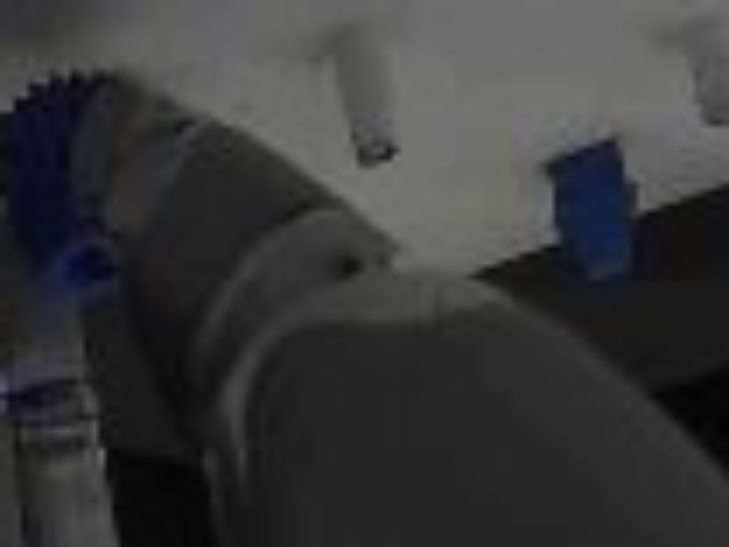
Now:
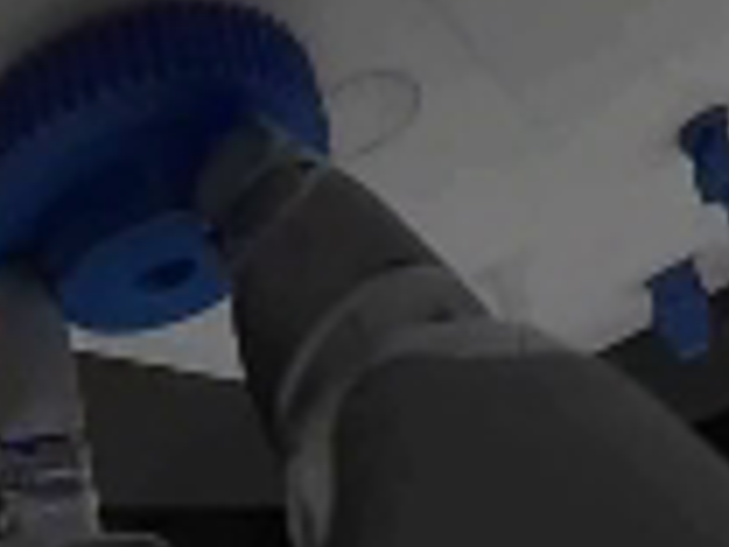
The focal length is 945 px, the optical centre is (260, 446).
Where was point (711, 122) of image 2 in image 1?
out of view
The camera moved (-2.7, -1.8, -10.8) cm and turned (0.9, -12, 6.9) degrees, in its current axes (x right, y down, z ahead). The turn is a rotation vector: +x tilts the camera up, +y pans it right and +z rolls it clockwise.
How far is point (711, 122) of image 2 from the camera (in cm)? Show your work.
In image 1: out of view, so can't triangulate
Estimated depth ≈ 21.1 cm
